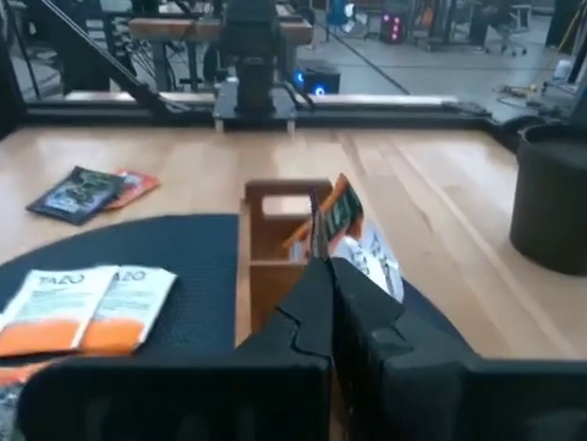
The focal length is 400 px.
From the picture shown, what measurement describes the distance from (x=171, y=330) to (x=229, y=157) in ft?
0.95

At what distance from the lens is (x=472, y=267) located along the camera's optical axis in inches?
13.33

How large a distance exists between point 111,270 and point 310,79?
8.046ft

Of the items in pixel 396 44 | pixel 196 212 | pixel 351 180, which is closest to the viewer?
pixel 196 212

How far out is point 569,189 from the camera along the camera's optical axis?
29.6 cm

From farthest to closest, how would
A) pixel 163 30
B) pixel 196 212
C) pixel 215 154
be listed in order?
1. pixel 163 30
2. pixel 215 154
3. pixel 196 212

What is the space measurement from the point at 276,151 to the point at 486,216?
0.27 m

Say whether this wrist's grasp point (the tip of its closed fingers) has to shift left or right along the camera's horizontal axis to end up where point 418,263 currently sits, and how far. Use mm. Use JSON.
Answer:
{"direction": "right", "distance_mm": 98}

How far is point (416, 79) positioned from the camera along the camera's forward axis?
3.83 m

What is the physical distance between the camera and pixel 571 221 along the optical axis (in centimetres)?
30.8

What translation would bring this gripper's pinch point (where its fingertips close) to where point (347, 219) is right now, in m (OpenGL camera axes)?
(0.027, 0.018, -0.154)

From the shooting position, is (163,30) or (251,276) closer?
(251,276)

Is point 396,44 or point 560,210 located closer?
point 560,210

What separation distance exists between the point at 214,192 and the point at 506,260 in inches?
11.40

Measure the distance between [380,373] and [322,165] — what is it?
446mm

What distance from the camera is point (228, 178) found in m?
0.46

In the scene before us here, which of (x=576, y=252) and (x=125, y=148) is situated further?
(x=125, y=148)

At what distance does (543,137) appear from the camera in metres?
0.36

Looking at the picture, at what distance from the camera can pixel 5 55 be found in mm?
525

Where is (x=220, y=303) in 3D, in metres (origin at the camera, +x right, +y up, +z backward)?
(-0.053, -0.060, -0.287)

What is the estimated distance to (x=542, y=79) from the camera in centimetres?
399.3

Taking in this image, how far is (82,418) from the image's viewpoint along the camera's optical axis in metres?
0.04

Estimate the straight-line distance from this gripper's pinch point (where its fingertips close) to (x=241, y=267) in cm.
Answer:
14.5

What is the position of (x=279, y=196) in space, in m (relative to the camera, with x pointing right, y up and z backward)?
(-0.011, 0.019, -0.313)

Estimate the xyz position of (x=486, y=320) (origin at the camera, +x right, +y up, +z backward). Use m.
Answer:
(0.138, -0.072, -0.288)

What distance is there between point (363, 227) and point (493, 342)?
12.3 centimetres

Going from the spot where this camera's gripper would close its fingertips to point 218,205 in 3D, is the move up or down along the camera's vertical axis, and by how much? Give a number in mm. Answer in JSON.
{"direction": "up", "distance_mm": 33}
